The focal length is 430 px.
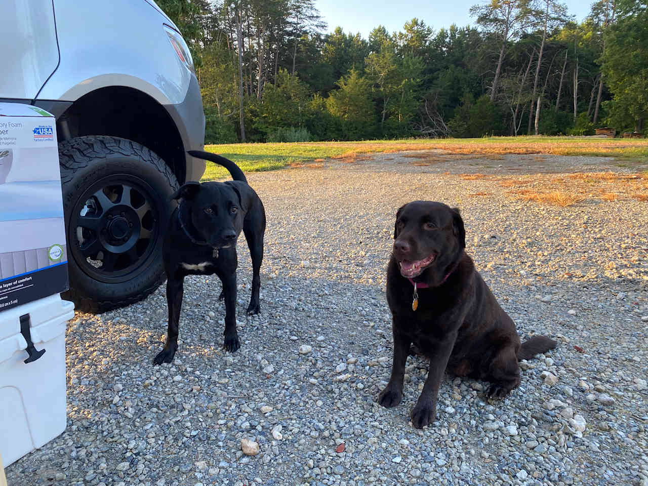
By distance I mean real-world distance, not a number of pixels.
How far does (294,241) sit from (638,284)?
365 cm

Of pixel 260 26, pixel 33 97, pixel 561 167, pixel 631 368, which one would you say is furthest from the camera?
pixel 260 26

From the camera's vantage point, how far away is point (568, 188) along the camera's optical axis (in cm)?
834

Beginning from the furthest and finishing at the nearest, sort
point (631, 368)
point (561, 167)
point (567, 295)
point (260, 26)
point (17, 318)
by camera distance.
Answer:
point (260, 26), point (561, 167), point (567, 295), point (631, 368), point (17, 318)

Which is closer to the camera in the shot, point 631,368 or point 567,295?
point 631,368

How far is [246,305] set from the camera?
366 cm

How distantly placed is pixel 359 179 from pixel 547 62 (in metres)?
46.5

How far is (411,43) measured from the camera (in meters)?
55.8

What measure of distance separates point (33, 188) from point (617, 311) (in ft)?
13.2

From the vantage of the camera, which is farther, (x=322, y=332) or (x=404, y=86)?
(x=404, y=86)

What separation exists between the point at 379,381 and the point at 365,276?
5.76ft

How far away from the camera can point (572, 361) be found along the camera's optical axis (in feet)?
9.06

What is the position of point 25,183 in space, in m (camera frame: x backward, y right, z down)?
(-1.68, -1.17, -0.23)

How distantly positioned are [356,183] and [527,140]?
608 inches

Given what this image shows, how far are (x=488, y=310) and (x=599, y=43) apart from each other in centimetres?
5479

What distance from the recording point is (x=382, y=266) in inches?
181

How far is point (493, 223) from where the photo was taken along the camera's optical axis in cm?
613

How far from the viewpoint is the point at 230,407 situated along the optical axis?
2.33 metres

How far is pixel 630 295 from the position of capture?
146 inches

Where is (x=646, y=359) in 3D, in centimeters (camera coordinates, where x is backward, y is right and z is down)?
(-279, 211, 76)

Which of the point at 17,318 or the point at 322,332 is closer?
the point at 17,318

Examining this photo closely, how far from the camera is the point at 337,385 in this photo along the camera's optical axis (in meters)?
2.58

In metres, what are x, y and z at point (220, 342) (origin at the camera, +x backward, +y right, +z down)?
(-3.02, -0.73, 0.71)
